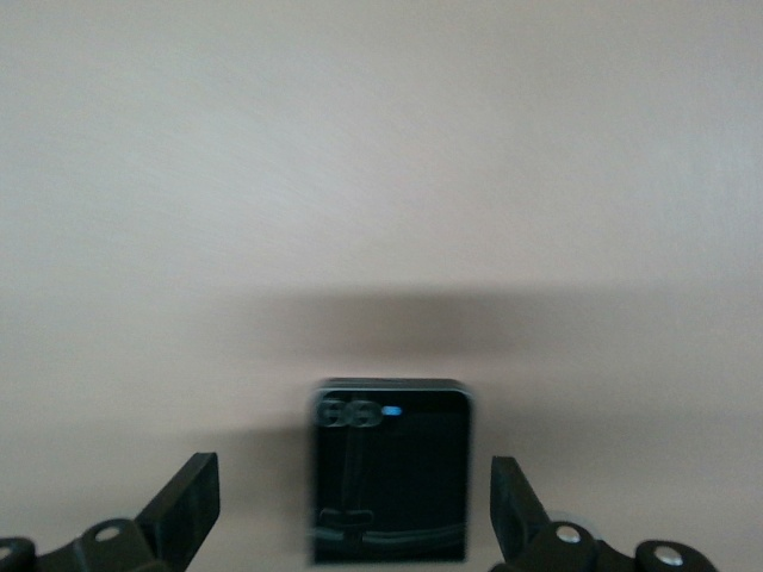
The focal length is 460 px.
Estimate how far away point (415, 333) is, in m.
0.21
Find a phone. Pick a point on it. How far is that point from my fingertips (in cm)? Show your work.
Where the fingertips would meet: at (356, 465), depth ≈ 16.4 cm
Phone: at (390, 437), depth ≈ 19.5 cm
Forward = object depth - fingertip depth = 19.5 - 16.4 = 3.1 cm
Right of the fingertips ≈ 1.3 cm
Down from the fingertips ≈ 0.0 cm
Distance = √(forward² + right² + down²) = √(3.1² + 1.3² + 0.0²) = 3.4 cm
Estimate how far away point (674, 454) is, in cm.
22.0
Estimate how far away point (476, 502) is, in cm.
21.7
